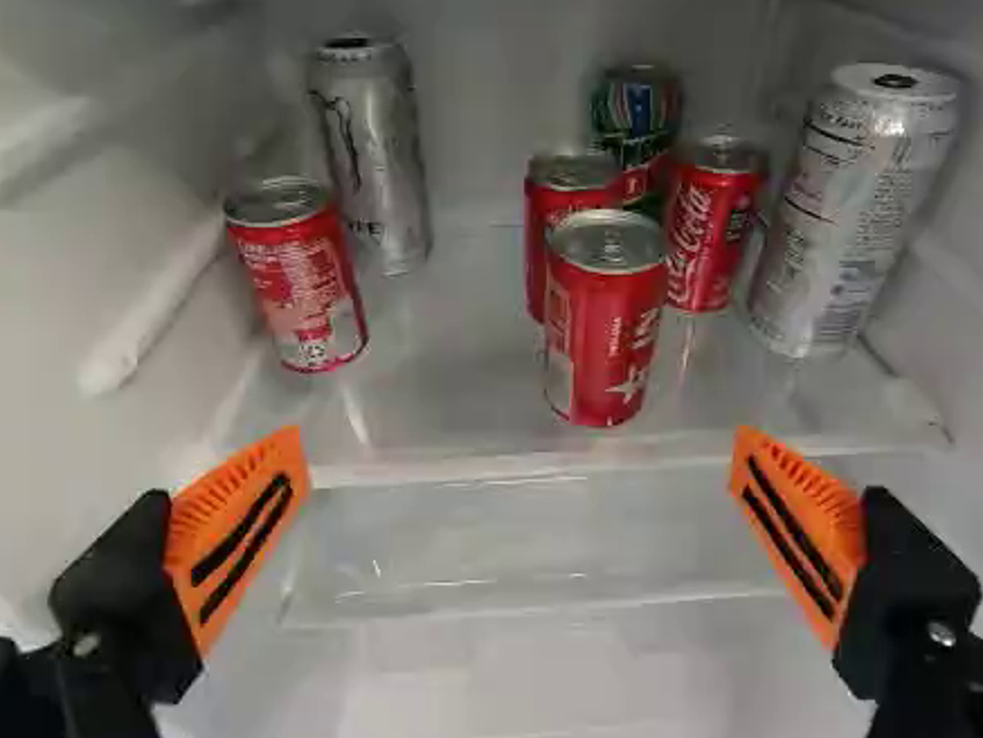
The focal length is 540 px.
i need the depth for the shelf
32.7 centimeters
What's nearer the camera in this picture, the partly hidden red can seen at [547, 194] or the multicoloured can seen at [637, 111]?
The partly hidden red can
The tall silver can seen at [374, 163] is how far from the camera?
34.3 centimeters
What gripper opening do I need for the short red can seen at [298, 293]?
5.0 centimeters
Along its longest axis, how long is the short red can seen at [298, 293]?
10.9 centimeters
